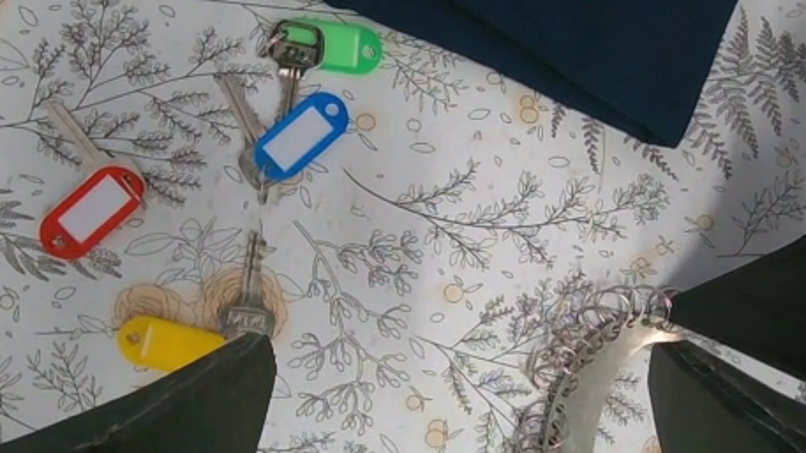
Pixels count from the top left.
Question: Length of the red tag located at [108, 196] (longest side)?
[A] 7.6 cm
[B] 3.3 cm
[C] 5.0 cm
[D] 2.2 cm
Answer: [C] 5.0 cm

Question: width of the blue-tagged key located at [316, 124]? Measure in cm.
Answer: 2.2 cm.

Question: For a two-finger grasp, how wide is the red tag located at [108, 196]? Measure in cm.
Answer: 2.2 cm.

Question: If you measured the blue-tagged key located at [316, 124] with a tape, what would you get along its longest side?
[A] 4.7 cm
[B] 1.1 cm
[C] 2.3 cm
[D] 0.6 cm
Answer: [A] 4.7 cm

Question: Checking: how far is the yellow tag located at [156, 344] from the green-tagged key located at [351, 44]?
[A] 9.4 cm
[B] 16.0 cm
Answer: [B] 16.0 cm

